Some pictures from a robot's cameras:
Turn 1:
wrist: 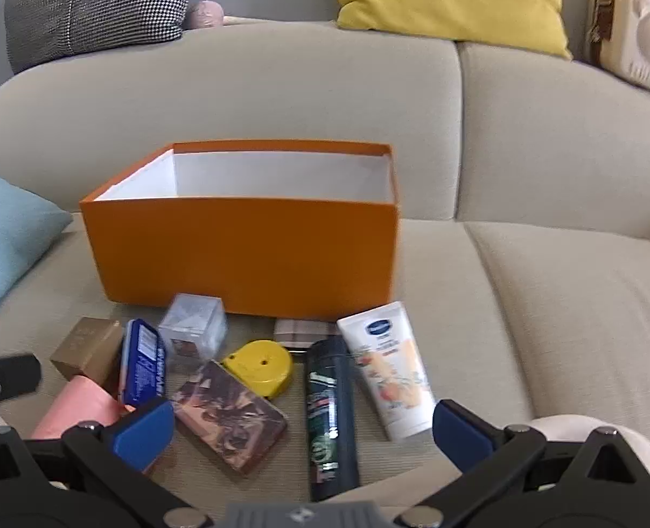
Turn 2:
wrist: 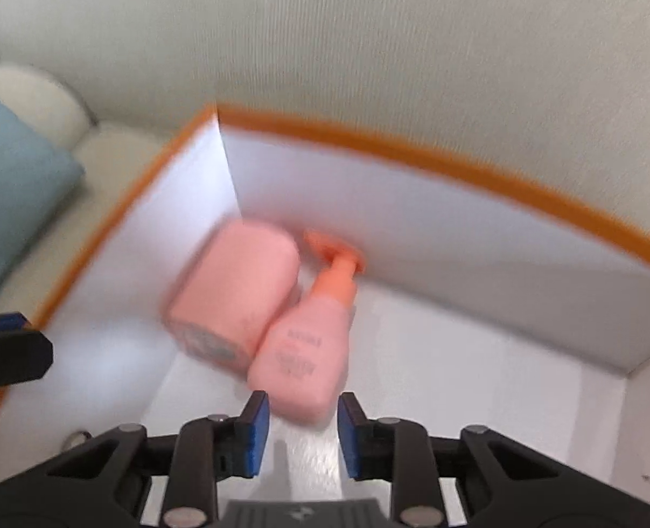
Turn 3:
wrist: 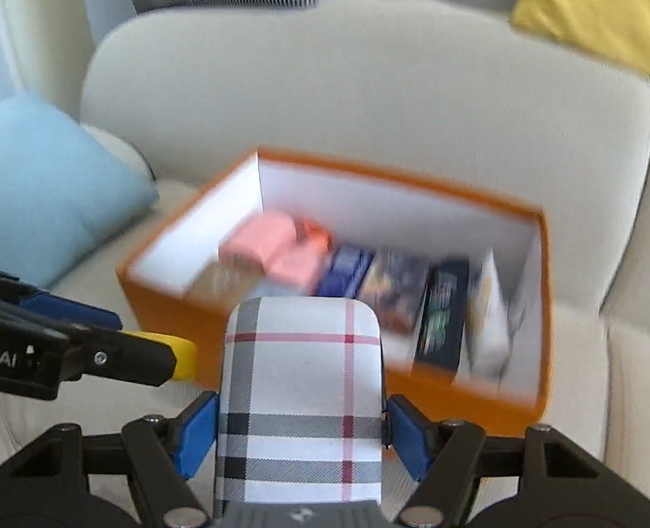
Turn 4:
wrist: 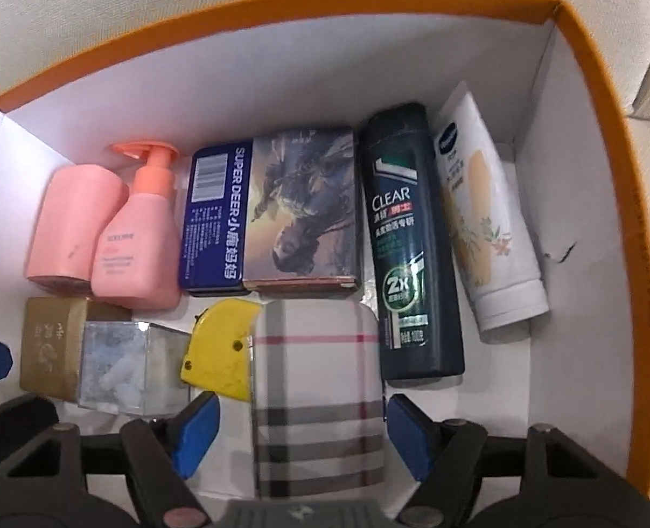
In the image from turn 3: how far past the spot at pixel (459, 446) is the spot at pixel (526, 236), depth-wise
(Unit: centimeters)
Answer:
32.6
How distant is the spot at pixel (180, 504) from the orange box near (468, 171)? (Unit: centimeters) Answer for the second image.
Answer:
17.7
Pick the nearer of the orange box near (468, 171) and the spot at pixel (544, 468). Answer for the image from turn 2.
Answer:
spot at pixel (544, 468)
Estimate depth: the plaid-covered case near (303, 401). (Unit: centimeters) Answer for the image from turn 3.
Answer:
12.4
